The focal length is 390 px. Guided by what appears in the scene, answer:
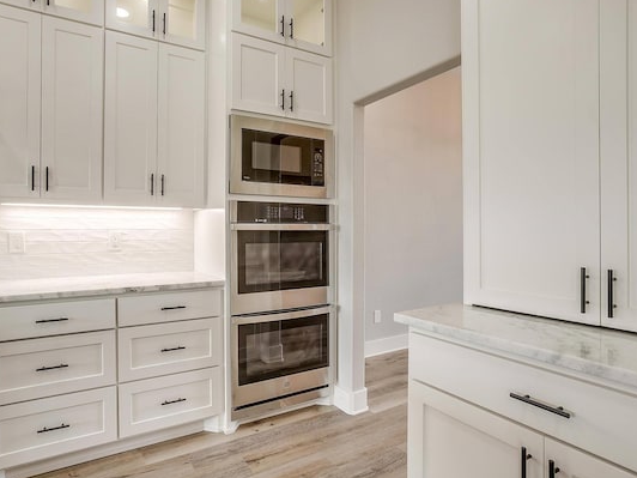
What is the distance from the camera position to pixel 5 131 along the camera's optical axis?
1.98 metres

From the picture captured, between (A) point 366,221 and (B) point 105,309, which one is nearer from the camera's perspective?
(B) point 105,309

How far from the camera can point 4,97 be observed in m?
1.97

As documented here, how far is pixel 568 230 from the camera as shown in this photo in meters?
1.25

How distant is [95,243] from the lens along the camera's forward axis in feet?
8.25

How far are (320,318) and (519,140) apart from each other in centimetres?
177

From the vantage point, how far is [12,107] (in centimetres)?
199

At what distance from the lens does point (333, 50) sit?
2772 millimetres

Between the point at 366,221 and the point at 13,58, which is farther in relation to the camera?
the point at 366,221

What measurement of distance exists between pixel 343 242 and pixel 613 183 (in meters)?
1.75

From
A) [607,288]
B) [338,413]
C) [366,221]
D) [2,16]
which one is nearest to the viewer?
[607,288]

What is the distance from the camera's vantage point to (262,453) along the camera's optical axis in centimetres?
218

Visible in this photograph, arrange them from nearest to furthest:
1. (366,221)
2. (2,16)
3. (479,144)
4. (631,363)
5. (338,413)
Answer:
(631,363) → (479,144) → (2,16) → (338,413) → (366,221)

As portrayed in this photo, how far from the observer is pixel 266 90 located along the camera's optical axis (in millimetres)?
2502

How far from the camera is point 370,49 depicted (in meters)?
2.48

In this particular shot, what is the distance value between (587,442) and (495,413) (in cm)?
23

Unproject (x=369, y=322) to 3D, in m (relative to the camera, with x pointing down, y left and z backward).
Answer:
(0.84, -0.50, -3.93)

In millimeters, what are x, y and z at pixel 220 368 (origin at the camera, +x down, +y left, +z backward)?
(812, 616, -2401)

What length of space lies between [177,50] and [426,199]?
2.94 m

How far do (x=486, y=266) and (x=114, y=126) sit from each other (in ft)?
7.06

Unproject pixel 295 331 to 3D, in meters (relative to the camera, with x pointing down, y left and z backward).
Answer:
(0.63, 0.16, -2.63)

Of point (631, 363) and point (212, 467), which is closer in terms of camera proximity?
point (631, 363)

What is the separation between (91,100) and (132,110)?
0.73 feet
